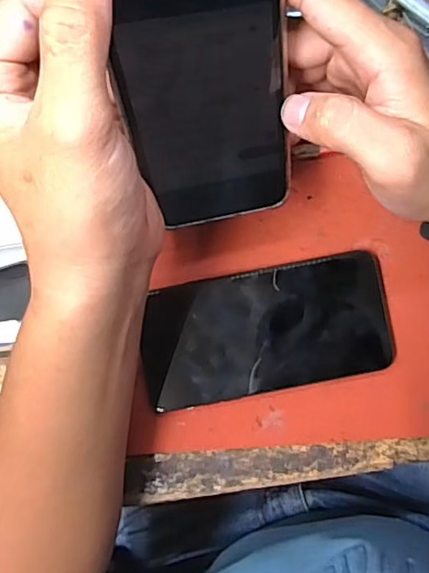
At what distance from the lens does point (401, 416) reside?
349mm

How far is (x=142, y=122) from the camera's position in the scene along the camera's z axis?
0.838ft

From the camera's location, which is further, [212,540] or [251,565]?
[212,540]

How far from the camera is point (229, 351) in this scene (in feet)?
1.16

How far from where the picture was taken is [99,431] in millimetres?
296

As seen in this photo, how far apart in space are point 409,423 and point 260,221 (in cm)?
16.0

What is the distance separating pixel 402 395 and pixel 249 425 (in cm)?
9.9

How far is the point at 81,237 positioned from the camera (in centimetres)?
22.0

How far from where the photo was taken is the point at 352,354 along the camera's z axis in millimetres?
343

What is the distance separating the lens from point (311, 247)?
35.5cm

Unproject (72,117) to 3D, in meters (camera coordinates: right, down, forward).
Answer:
(-0.048, -0.059, 0.197)

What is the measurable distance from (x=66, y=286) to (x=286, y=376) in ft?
0.54

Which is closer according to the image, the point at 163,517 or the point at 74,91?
the point at 74,91

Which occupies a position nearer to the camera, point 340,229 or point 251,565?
point 340,229

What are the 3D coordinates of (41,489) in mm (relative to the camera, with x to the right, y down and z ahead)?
(-81, 97, 291)

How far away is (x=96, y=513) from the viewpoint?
31.7 centimetres

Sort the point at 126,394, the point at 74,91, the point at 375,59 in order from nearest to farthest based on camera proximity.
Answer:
the point at 74,91
the point at 375,59
the point at 126,394

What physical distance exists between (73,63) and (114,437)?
7.54 inches

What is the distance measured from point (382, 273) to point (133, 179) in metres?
0.19

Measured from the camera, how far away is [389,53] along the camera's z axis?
221mm

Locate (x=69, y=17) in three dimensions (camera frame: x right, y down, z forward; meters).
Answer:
(-0.047, -0.090, 0.189)

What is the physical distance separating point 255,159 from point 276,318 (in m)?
0.11

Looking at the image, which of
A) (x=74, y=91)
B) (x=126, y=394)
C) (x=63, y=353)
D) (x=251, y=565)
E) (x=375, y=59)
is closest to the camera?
(x=74, y=91)
